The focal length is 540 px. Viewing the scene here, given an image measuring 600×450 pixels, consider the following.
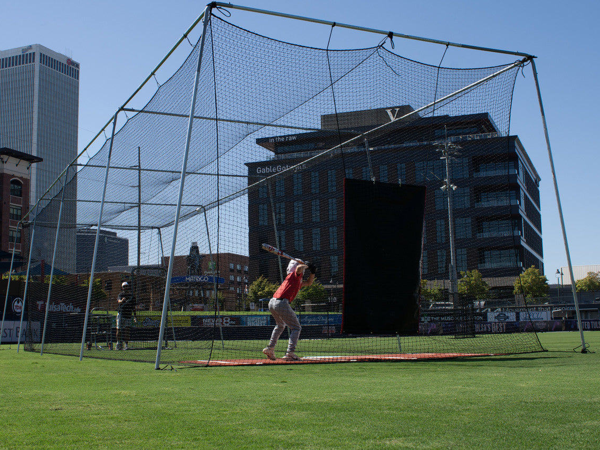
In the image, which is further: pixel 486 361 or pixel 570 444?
pixel 486 361

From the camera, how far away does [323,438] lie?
2.72 m

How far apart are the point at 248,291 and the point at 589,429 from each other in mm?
26350

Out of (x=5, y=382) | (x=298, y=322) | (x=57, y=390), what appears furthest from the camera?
(x=298, y=322)

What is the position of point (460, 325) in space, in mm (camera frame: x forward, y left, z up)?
(19794, -5862, -3665)

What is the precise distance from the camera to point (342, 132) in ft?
39.8

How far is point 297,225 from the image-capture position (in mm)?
17549

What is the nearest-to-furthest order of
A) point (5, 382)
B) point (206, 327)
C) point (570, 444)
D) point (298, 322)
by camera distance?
point (570, 444), point (5, 382), point (298, 322), point (206, 327)

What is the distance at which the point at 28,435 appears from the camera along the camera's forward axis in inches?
109

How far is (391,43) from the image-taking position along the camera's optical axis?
368 inches

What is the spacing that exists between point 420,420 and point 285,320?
18.9 ft

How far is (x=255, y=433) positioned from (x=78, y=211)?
52.7 feet

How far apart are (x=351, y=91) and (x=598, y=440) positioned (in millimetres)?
8521

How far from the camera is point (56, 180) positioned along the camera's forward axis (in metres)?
14.3

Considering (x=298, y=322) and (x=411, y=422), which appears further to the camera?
(x=298, y=322)

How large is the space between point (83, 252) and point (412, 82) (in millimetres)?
12826

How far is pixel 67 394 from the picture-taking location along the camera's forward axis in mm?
4280

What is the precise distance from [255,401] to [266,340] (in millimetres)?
15786

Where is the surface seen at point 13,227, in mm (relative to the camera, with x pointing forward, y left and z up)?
(61531, 33120, -242)

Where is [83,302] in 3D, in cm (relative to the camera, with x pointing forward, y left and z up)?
(1927, 781, -278)

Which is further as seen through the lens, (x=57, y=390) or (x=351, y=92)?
(x=351, y=92)

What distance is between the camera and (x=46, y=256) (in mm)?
16842

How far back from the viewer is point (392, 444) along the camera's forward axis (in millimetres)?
2609
